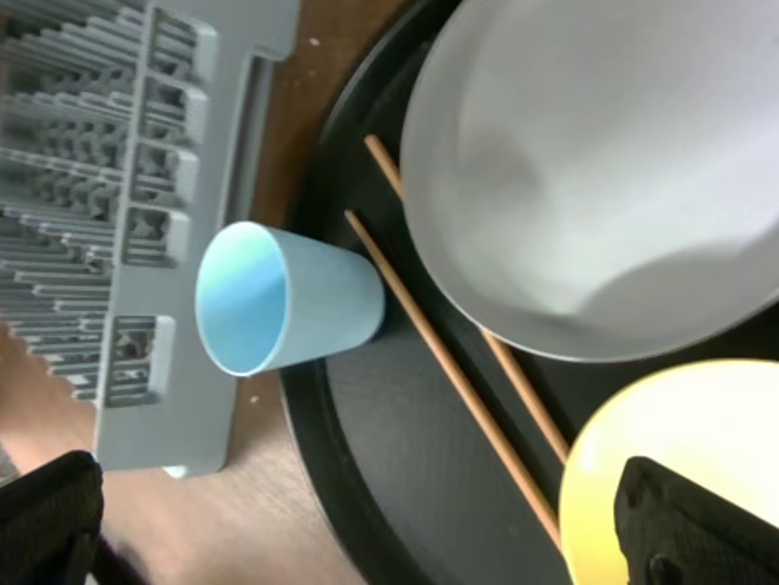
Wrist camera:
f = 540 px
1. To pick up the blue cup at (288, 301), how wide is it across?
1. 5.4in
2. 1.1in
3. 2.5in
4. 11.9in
3. 2.5in
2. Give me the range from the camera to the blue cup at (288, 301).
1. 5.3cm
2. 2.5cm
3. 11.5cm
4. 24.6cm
4. 24.6cm
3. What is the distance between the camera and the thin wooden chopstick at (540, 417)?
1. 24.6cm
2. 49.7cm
1. 24.6cm
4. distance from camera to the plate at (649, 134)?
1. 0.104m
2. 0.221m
2. 0.221m
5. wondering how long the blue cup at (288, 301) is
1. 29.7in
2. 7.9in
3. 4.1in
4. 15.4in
3. 4.1in
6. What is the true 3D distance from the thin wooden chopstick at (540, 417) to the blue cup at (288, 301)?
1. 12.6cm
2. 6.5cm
1. 12.6cm
